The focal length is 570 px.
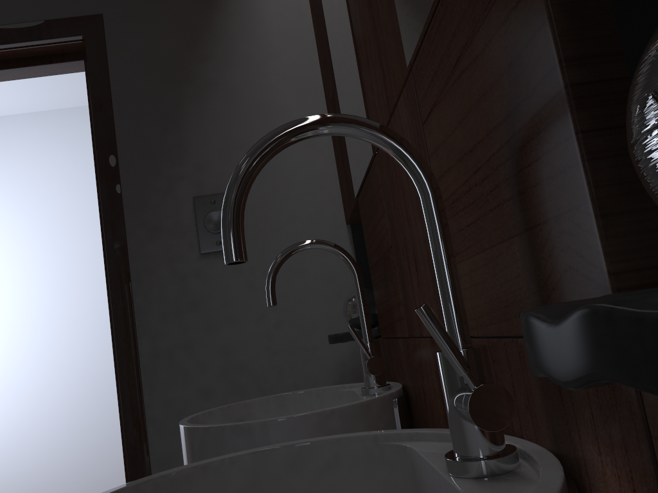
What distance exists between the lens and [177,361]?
1.52 meters

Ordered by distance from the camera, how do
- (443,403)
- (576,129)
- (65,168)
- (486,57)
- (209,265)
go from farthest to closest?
(65,168) > (209,265) > (443,403) > (486,57) > (576,129)

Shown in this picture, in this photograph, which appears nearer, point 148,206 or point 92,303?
point 148,206

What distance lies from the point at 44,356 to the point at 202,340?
1.93 m

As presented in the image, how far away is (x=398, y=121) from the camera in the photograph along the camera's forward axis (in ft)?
2.55

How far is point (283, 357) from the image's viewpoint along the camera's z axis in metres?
1.54

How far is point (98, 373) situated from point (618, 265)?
10.2 ft

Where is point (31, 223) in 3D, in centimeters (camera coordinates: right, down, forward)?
(-164, -13, 313)

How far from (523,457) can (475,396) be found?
3.3 inches

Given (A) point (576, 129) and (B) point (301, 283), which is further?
(B) point (301, 283)

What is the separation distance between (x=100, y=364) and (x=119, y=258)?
1720mm

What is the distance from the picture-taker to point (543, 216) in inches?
15.3

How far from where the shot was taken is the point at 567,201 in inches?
13.9

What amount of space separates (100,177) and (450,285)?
136 centimetres

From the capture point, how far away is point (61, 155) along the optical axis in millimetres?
3204

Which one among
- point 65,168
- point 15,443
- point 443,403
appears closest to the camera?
point 443,403

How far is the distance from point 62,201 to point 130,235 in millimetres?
1859

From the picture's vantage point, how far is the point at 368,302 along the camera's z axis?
1358 millimetres

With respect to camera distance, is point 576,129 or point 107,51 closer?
point 576,129

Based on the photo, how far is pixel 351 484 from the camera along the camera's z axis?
0.62 meters

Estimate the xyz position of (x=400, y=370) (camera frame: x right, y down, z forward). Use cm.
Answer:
(13, 23, 106)

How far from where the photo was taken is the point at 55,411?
2.99 m

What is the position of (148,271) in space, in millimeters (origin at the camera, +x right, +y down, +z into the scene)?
(-494, 68, 1555)
